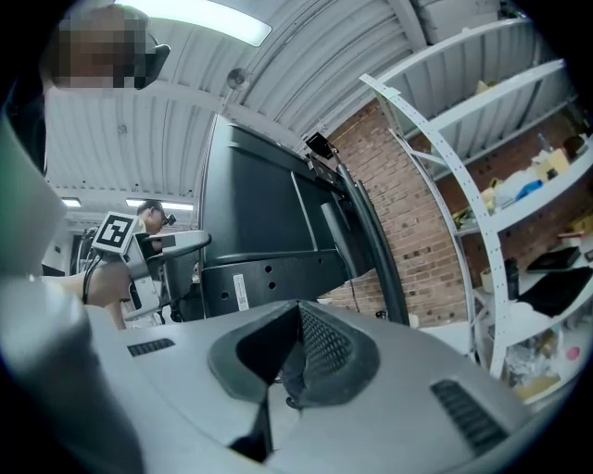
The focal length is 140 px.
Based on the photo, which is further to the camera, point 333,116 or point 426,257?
point 333,116

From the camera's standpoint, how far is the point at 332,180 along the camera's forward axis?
0.527 meters

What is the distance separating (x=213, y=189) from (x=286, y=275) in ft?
0.814

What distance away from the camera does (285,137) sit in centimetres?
162.9

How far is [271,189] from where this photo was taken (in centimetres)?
39.2

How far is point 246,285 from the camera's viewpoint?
0.225m

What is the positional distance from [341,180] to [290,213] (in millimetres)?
339

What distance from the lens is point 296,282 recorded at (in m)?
0.293

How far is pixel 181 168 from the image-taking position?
5.566ft

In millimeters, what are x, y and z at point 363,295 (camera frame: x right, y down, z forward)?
(608, 570, 1160)

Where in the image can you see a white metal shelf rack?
(436,157)

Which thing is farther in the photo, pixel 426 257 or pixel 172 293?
pixel 426 257

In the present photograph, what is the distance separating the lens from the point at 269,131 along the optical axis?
1.493 metres

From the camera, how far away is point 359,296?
1.194 meters

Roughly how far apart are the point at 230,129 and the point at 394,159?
4.080 feet

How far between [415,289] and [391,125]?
1.305 m

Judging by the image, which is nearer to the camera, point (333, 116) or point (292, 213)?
point (292, 213)

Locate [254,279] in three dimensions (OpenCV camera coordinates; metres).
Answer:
(-0.078, 0.081, 0.240)
